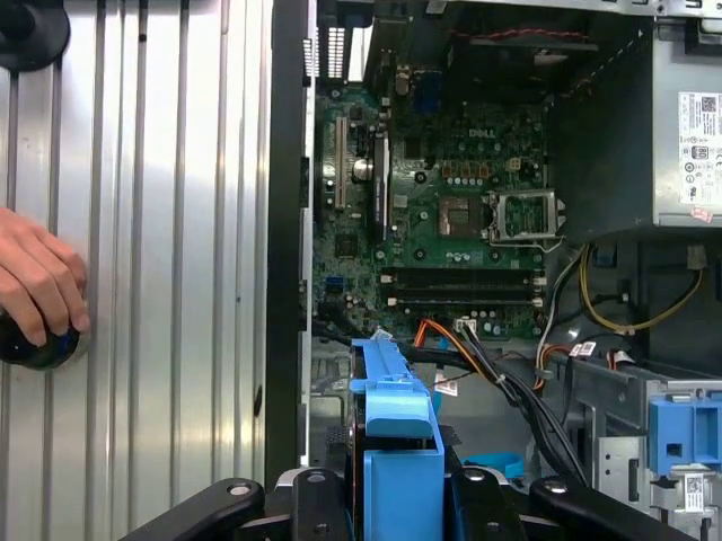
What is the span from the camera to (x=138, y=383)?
1.415 feet

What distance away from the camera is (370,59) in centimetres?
38.2

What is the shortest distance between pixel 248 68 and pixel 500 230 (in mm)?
297

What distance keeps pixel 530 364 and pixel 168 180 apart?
400mm

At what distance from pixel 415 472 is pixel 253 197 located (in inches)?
14.61

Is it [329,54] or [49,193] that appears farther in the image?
[49,193]

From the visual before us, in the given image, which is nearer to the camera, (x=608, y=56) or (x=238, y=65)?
(x=608, y=56)

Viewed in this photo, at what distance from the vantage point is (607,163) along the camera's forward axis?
355 millimetres

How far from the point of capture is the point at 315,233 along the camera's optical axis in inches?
16.73

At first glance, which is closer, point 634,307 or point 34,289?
point 34,289

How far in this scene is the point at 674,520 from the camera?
0.30 meters

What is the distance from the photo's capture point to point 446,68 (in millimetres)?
351

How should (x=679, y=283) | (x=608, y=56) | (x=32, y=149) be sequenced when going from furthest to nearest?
1. (x=32, y=149)
2. (x=679, y=283)
3. (x=608, y=56)

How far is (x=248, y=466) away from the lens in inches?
17.13

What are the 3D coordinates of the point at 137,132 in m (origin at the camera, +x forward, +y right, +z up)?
(0.437, -0.218, 0.141)

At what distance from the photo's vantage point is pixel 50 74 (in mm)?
433

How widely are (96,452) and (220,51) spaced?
41.2 centimetres

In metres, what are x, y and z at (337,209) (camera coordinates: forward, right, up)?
(0.422, -0.019, 0.062)

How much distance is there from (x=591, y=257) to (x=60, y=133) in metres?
0.54

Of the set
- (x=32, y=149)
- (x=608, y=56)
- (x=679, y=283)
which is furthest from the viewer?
(x=32, y=149)

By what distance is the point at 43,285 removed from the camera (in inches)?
14.46

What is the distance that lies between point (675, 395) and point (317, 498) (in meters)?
0.30

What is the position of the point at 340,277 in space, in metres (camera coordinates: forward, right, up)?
(0.419, -0.017, -0.002)
